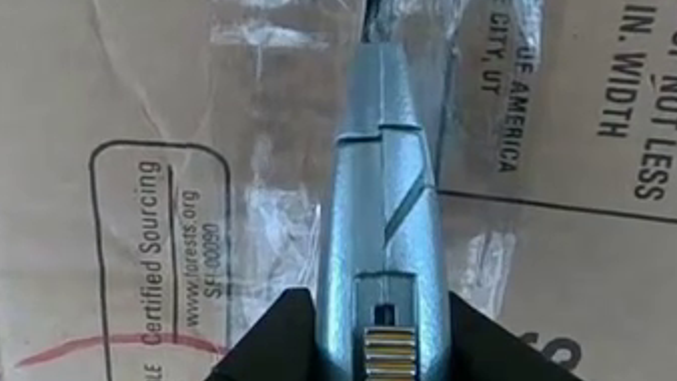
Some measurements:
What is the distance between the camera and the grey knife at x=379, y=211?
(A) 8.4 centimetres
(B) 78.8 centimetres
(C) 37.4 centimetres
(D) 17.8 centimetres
A
